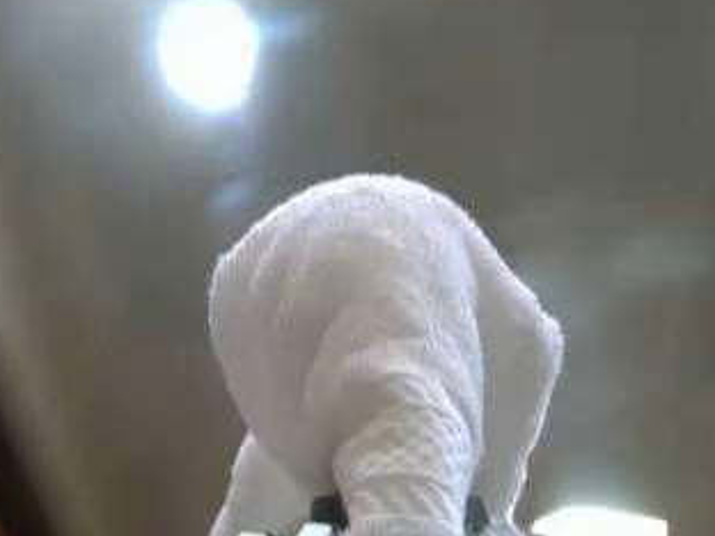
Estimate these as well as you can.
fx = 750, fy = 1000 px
Of the pair the spot at pixel 88,420 and the spot at pixel 232,67, the one farther out is the spot at pixel 88,420.
The distance from the camera to the spot at pixel 83,163 is 5ft.
The real-world distance between the spot at pixel 88,420 and the spot at pixel 232,67 is approximately 3ft.
The direct distance between the spot at pixel 381,113 and the spot at pixel 65,113 works out to 2ft.
When the spot at pixel 65,113 and the spot at pixel 74,470 are compared by camera distance, the farther is the spot at pixel 74,470.
Along the camera's viewing axis, the spot at pixel 255,156 is 4ft out.
The spot at pixel 74,470 lies at a distance from the spot at pixel 255,156 of about 3ft.
From where the picture was taken, the spot at pixel 381,113 is about 4ft away.
